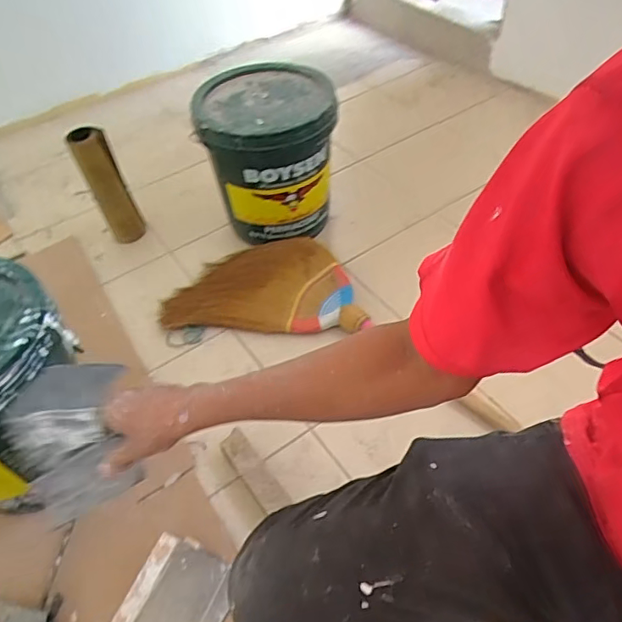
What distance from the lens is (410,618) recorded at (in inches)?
17.66

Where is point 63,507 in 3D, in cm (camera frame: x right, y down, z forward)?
(-42.4, 33.6, 88.7)

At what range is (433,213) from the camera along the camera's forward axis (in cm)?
134.4

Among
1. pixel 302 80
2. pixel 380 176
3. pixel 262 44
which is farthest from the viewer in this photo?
pixel 262 44

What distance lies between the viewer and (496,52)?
62.92 inches

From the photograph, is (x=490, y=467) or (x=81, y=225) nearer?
(x=490, y=467)

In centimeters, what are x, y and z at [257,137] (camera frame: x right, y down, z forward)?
(-10.8, -34.8, 104.0)

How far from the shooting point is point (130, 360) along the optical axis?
109.1cm

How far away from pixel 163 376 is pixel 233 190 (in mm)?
439

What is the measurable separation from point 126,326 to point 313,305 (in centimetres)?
42.8

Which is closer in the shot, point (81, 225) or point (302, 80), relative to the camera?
point (302, 80)

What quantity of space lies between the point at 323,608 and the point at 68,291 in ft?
3.414

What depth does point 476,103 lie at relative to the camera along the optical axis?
1.669 meters

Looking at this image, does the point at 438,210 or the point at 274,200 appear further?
the point at 438,210

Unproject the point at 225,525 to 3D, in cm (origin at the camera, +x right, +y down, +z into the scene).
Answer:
(-14.1, 35.7, 85.9)

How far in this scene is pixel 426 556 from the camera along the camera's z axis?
45.9cm

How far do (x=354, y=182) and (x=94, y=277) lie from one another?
2.441 ft

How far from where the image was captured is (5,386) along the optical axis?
683 millimetres

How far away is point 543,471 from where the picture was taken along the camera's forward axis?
49.8cm

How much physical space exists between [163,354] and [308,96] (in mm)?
640

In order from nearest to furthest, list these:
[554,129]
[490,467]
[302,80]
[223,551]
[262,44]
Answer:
1. [554,129]
2. [490,467]
3. [223,551]
4. [302,80]
5. [262,44]

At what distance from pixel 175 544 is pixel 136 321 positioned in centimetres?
54.3

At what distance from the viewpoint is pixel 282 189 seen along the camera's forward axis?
3.768 ft
